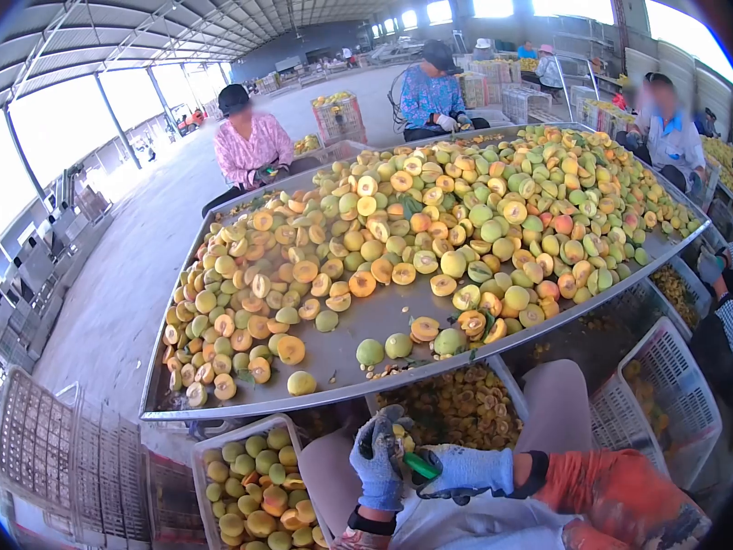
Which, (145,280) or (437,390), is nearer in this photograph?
(437,390)

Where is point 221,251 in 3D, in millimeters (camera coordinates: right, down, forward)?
(-433, -73, 761)

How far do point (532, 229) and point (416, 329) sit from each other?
445 millimetres

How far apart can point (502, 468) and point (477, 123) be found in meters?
1.83

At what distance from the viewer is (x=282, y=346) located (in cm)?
60.8

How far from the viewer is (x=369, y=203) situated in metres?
0.82

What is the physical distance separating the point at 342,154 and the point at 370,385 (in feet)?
5.74

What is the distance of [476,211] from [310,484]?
2.619 feet

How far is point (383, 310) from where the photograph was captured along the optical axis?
67.3 cm

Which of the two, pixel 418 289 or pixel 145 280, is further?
pixel 145 280

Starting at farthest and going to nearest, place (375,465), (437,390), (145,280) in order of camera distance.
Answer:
1. (145,280)
2. (437,390)
3. (375,465)

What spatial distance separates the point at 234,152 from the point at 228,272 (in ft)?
3.17

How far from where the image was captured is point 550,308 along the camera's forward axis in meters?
0.53

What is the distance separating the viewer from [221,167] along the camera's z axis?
135.0 cm

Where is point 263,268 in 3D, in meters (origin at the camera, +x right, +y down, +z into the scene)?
(-0.313, -0.020, 0.814)

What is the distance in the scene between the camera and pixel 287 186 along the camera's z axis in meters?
1.32

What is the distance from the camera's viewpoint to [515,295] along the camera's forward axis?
0.56 metres

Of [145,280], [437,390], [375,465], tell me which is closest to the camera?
[375,465]

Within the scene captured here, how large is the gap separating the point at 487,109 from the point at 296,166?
1614mm

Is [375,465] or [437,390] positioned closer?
[375,465]

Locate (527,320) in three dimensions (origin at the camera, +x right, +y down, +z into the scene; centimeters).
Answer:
(34.9, 9.5, 53.4)

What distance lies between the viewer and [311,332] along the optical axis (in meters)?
0.69

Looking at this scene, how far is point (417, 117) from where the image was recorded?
1.50 metres
